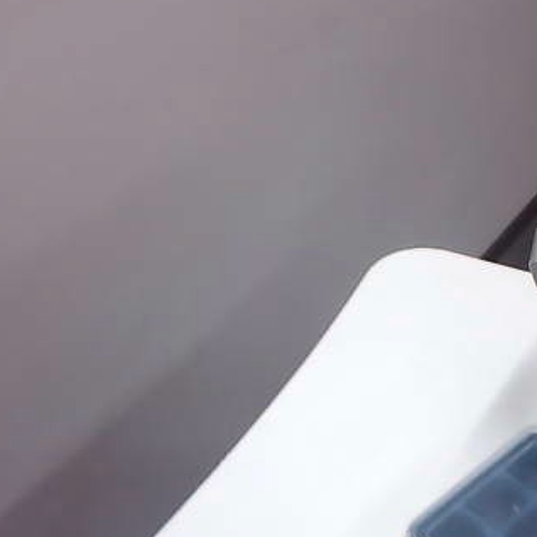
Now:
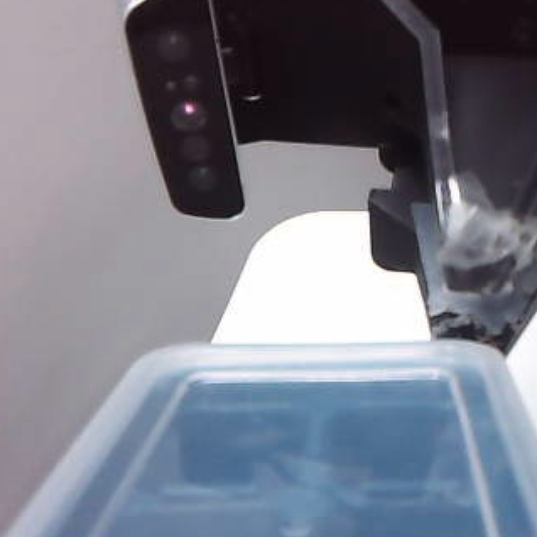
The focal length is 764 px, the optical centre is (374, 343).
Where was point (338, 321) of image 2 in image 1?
[443, 352]
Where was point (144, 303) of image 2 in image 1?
[230, 291]
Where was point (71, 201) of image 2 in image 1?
[198, 182]
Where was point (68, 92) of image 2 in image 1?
[224, 83]
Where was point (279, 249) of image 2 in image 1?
[396, 273]
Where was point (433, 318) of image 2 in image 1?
moved
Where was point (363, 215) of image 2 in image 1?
[481, 263]
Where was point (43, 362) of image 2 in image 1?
[132, 320]
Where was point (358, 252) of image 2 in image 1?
[471, 295]
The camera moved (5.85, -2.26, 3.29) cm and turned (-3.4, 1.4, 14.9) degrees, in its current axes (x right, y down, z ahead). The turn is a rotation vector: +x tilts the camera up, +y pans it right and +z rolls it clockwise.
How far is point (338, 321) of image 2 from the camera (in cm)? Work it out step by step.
Match in image 1: (443, 352)
Lens distortion: small
Corrected for the turn = (443, 352) rotated by (3.4, -1.4, -14.9) degrees = (419, 292)
Disparity in x = 419 − 338 = 81 px
Pixels from centre = 419 − 374 = 45 px
Depth = (focal length × move right − pixels from centre × move ahead) ÷ disparity = (764 × 5.85 − 45 × 3.29) ÷ 81 = (4469.4 − 148.05) ÷ 81 = 4321.35 ÷ 81 = 53.4 cm
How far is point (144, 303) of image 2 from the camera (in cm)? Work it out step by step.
Match in image 1: (230, 291)
Lens distortion: small
Corrected for the turn = (230, 291) rotated by (3.4, -1.4, -14.9) degrees = (196, 287)
Disparity in x = 196 − 144 = 52 px
Pixels from centre = 196 − 374 = -178 px
Depth = (focal length × move right − pixels from centre × move ahead) ÷ disparity = (764 × 5.85 − (-178) × 3.29) ÷ 52 = (4469.4 − (-585.62)) ÷ 52 = 5055.02 ÷ 52 = 97.2 cm
